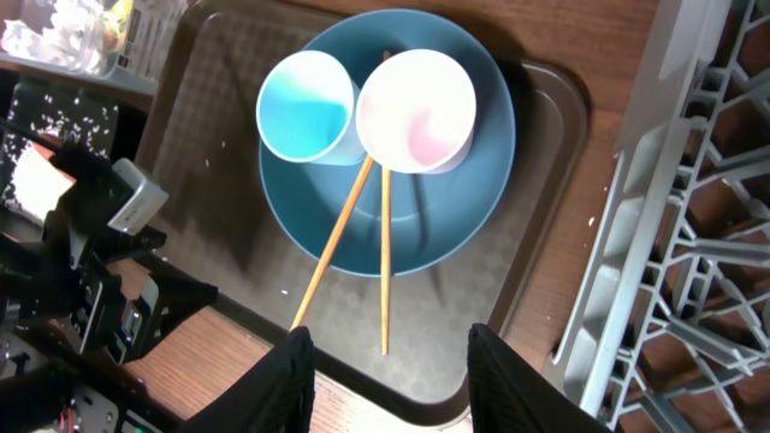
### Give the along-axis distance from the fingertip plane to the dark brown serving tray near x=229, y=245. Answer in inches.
About 10.5 in

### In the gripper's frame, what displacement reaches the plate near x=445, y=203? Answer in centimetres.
Right: 5.0 cm; down: 5.1 cm; forward: 21.7 cm

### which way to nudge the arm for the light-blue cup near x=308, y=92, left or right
Left

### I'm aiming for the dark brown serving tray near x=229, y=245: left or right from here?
Left

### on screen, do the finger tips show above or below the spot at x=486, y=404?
Above

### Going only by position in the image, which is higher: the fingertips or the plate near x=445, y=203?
The plate near x=445, y=203

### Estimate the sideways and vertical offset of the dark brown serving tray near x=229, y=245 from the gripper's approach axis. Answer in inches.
Left: 6.0 in; down: 4.7 in

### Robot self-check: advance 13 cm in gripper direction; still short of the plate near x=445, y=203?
Yes

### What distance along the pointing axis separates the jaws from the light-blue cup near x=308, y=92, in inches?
About 9.2 in

